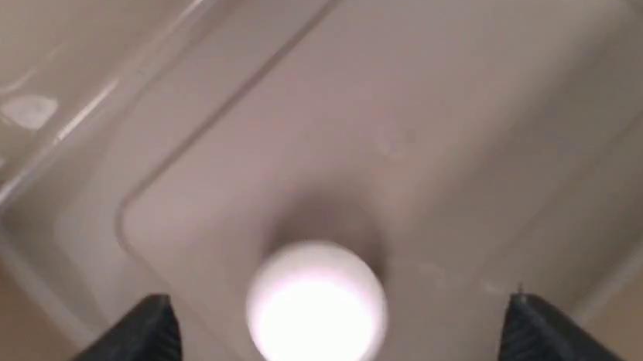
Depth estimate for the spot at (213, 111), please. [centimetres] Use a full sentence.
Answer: The camera sees the spot at (213, 111) at a depth of 21.5 cm.
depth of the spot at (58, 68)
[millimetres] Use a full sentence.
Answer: Looking through the camera, the spot at (58, 68) is about 191 mm away.
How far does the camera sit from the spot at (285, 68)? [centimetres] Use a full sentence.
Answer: The depth of the spot at (285, 68) is 21.5 cm.
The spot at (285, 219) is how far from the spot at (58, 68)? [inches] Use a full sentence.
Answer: The direct distance between the spot at (58, 68) and the spot at (285, 219) works out to 3.0 in.
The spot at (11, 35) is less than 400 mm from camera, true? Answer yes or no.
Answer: yes
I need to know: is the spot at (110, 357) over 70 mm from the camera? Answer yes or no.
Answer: yes
